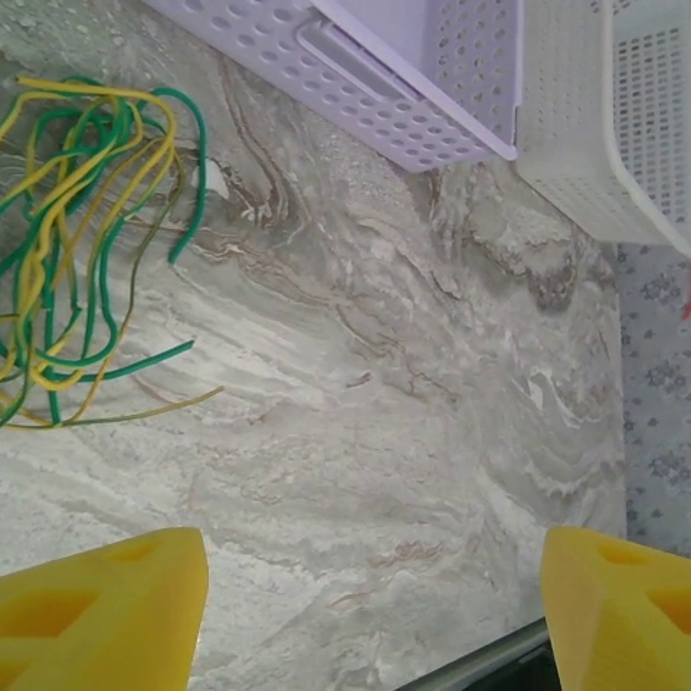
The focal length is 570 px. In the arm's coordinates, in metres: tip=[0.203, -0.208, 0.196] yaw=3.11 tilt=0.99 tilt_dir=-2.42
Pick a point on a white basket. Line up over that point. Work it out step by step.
White basket: at (609, 104)
Where the gripper would land: (17, 490)
Gap right in the image ≈ 0.346 m
Gap up in the image ≈ 0.273 m
Image right, in the arm's axes = (cos(yaw), sin(yaw)) = (cos(3.11), sin(3.11)) = (-1.000, 0.032)
Image up, in the arm's axes = (-sin(yaw), cos(yaw)) = (-0.032, -1.000)
Move = gap right × image right + gap up × image up = 0.346 × (-1.000, 0.032) + 0.273 × (-0.032, -1.000) = (-0.355, -0.262) m
New position = tip + move = (0.203, -0.208) + (-0.355, -0.262) = (-0.152, -0.470) m
Length of the move = √((-0.355)² + (-0.262)²) = 0.441 m
Already lined up (within 0.02 m)? 0.441 ≥ 0.02, so no
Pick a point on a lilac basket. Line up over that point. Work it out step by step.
Lilac basket: at (418, 78)
Where the gripper would land: (17, 490)
Gap right in the image ≈ 0.138 m
Gap up in the image ≈ 0.201 m
Image right, in the arm's axes = (cos(yaw), sin(yaw)) = (cos(3.11), sin(3.11)) = (-1.000, 0.032)
Image up, in the arm's axes = (-sin(yaw), cos(yaw)) = (-0.032, -1.000)
Move = gap right × image right + gap up × image up = 0.138 × (-1.000, 0.032) + 0.201 × (-0.032, -1.000) = (-0.144, -0.197) m
New position = tip + move = (0.203, -0.208) + (-0.144, -0.197) = (0.059, -0.405) m
Length of the move = √((-0.144)² + (-0.197)²) = 0.244 m
Already lined up (within 0.02 m)? 0.244 ≥ 0.02, so no
